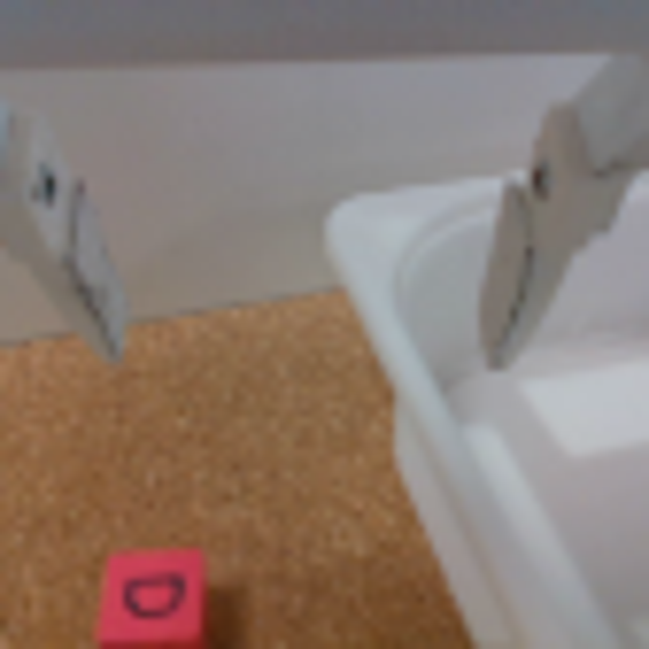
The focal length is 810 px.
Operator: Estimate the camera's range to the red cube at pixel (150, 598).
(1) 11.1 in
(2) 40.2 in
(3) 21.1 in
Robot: 1
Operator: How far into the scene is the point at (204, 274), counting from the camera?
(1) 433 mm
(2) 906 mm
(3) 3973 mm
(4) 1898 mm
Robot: 1
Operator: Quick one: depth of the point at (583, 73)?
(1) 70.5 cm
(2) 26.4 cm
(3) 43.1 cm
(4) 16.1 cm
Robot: 3
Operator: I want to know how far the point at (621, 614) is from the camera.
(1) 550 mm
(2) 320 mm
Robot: 2
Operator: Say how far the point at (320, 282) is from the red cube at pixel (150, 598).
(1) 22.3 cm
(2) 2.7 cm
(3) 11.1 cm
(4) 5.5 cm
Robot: 1
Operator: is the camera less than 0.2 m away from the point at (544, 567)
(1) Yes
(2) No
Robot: 2
